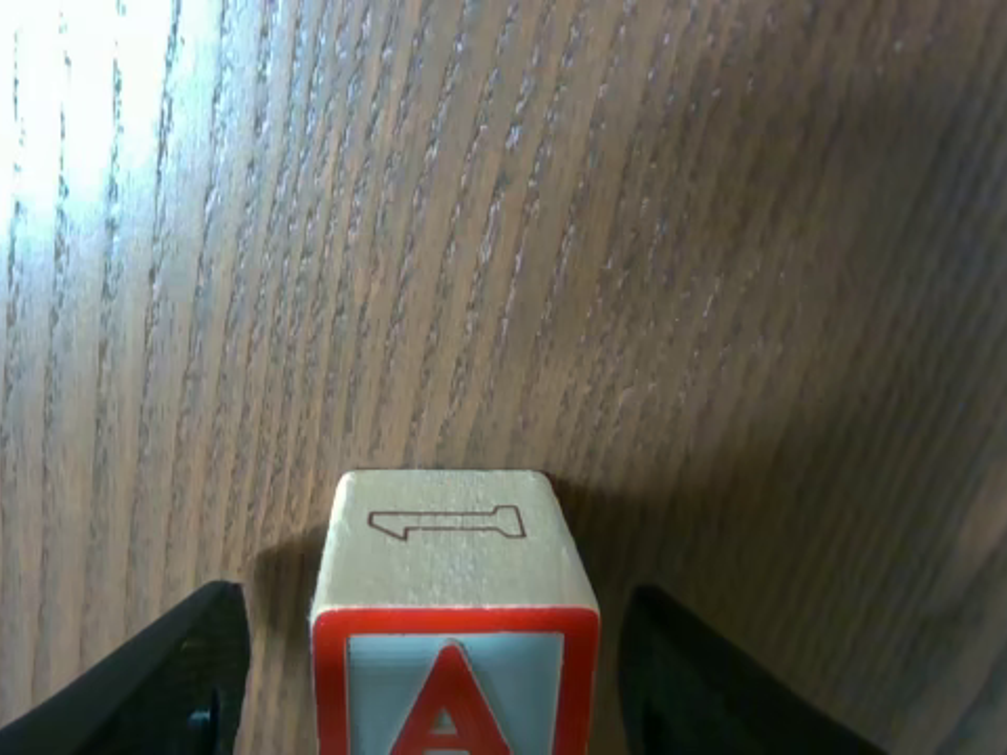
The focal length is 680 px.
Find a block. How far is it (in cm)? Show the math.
Position in the image: (456, 607)
Endpoints: (311, 612), (596, 612)
Apparent size = 596 - 311 = 285 px
True size ~ 3.0 cm
Distance from the camera = focal length * true size / apparent size = 680 * 3.0 / 285 = 7.2 cm
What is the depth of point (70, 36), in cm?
7.8
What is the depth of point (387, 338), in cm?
9.2
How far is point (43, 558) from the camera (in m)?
0.102
